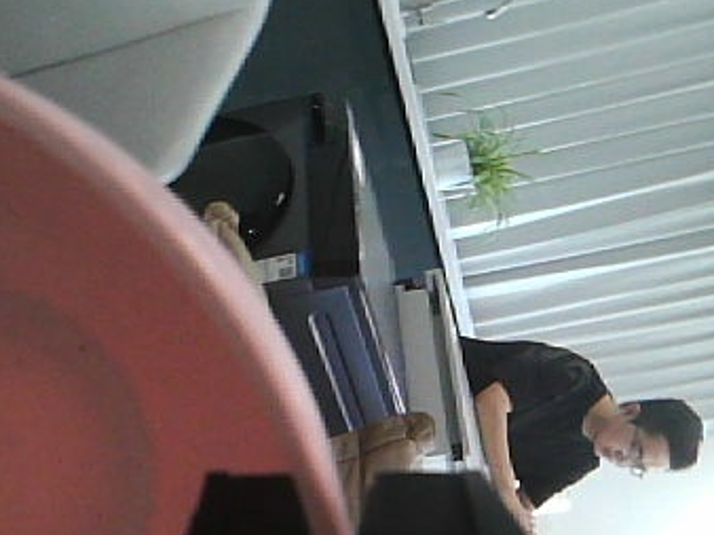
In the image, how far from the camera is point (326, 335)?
1.859 metres

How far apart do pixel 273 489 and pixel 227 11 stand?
0.987 meters

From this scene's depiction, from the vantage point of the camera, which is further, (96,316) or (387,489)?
(96,316)

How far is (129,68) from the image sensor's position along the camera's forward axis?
1020 millimetres

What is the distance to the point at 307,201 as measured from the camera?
1982mm

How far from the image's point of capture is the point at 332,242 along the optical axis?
1.894 m

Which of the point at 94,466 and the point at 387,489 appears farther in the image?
the point at 94,466

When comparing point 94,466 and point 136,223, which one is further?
point 94,466

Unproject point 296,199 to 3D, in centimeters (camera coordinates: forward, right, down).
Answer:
(198.1, -11.5, -12.9)

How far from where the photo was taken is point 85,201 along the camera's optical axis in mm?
140

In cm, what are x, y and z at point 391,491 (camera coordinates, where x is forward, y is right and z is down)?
(11.5, 0.4, 2.5)

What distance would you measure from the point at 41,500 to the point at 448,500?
80mm

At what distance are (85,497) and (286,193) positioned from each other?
184.5 cm

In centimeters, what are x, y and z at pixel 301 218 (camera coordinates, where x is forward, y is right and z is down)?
(194.2, -10.5, -9.1)

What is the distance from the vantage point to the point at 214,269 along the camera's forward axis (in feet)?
0.368

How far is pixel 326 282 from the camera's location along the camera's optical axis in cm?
180.9

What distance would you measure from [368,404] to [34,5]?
1.146 metres

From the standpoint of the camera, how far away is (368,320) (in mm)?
1874

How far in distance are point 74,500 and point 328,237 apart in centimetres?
174.2

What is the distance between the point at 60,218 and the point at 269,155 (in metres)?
1.963

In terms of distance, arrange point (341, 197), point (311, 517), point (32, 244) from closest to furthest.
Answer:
1. point (311, 517)
2. point (32, 244)
3. point (341, 197)

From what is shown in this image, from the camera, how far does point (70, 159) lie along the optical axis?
11.0 cm

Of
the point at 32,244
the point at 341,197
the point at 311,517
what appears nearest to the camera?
the point at 311,517
